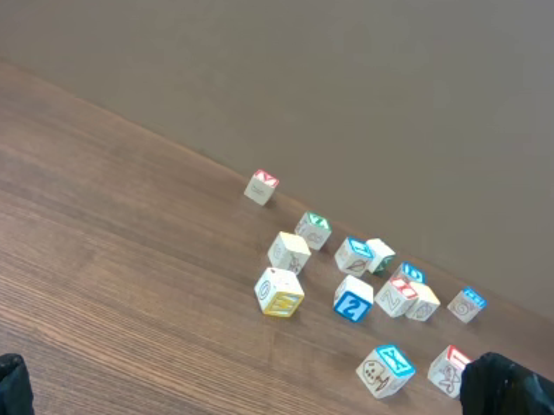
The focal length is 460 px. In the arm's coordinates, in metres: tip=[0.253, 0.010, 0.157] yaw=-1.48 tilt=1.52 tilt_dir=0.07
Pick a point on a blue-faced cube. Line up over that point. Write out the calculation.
Blue-faced cube: pixel (384, 370)
Where the gripper would land: below the picture
Error right in the picture ≈ 0.193 m
Error up in the picture ≈ 0.197 m
Picture right, in the arm's axes = (cos(yaw), sin(yaw)) = (cos(-1.48), sin(-1.48)) = (0.091, -0.996)
Picture up, in the arm's axes = (-sin(yaw), cos(yaw)) = (0.996, 0.091)
Move = error right · picture right + error up · picture up = 0.193 · (0.091, -0.996) + 0.197 · (0.996, 0.091) = (0.214, -0.174) m
Goal = tip + move = (0.253, 0.010) + (0.214, -0.174) = (0.467, -0.164) m
Distance to move = √(0.214² + (-0.174)²) = 0.276 m
Already lined up (within 0.02 m)? 0.276 ≥ 0.02, so no
